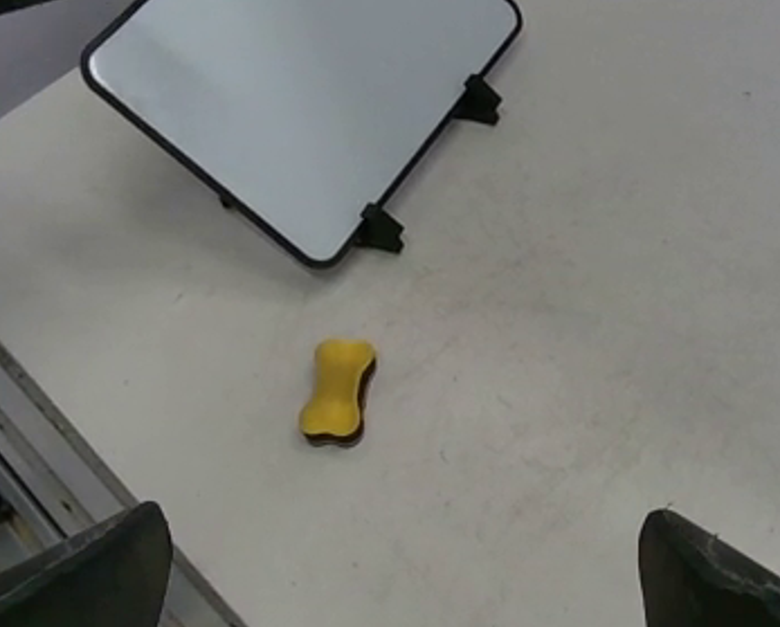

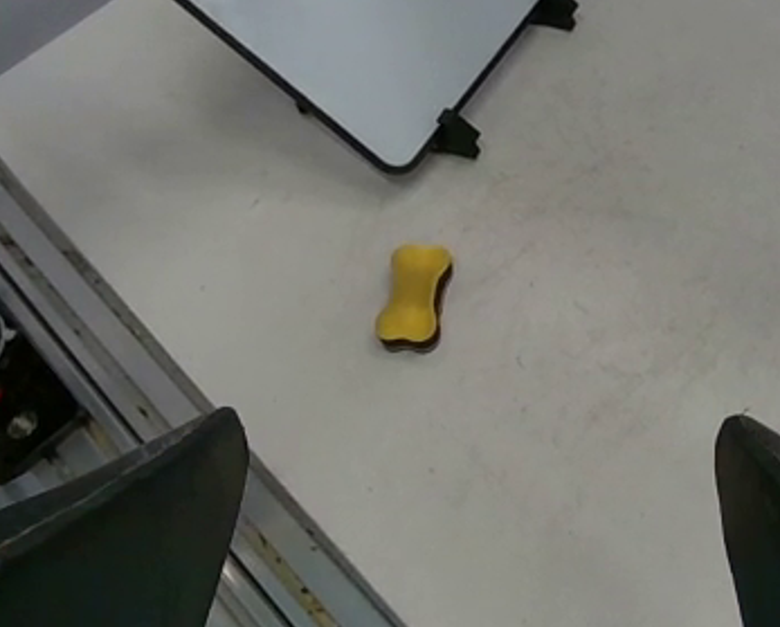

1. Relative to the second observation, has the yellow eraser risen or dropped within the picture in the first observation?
dropped
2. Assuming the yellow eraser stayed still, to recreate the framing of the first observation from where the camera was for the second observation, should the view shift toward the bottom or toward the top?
toward the top
